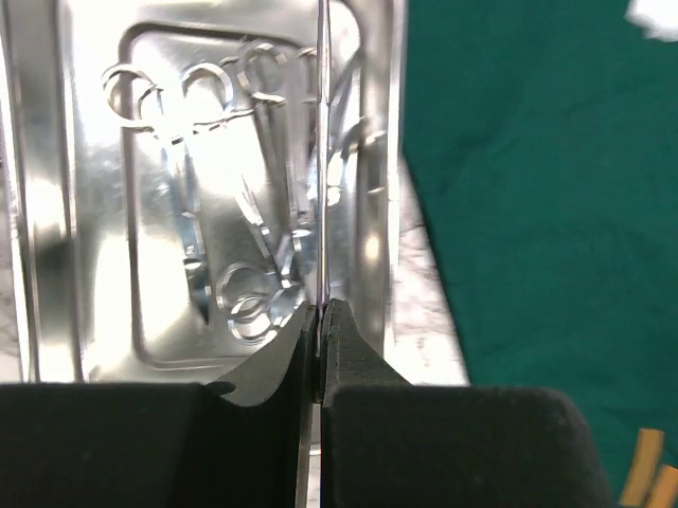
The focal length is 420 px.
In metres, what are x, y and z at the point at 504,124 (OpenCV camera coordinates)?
(0.097, -0.082, 0.249)

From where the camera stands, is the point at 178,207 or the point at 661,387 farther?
the point at 661,387

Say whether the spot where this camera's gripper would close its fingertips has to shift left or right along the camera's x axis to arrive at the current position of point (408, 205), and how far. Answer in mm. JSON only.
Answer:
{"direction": "right", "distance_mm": 45}

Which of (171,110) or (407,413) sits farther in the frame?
(171,110)

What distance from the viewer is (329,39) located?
217 millimetres

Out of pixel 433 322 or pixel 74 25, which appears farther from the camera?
pixel 433 322

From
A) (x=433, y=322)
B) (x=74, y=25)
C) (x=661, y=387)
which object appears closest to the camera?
(x=74, y=25)

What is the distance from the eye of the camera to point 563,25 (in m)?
0.25

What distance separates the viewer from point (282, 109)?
0.709 ft

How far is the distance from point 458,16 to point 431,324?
179 millimetres

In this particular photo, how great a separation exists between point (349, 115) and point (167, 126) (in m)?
0.09

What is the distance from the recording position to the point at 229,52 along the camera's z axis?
206 mm

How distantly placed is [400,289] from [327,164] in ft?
0.28

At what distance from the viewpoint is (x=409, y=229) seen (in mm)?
245

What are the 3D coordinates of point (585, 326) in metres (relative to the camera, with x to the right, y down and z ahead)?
(0.170, 0.047, 0.289)

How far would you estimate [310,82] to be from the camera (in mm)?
218

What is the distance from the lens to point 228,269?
21.9 cm

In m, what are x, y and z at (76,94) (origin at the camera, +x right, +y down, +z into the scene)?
(-0.124, -0.077, 0.191)

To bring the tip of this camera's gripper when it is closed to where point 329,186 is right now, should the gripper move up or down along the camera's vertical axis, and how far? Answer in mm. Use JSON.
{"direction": "up", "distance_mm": 58}

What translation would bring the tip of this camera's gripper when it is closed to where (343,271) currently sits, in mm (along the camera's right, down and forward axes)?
(8, -12, 87)

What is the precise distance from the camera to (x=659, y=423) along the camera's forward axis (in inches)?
12.65

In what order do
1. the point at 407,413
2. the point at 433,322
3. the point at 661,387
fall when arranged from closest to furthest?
the point at 407,413 → the point at 433,322 → the point at 661,387

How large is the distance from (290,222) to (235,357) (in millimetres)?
79

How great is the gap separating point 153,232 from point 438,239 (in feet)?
0.51

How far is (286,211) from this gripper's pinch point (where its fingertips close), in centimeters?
9.0

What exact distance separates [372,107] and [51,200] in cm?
16.7

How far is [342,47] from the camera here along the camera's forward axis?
0.22 metres
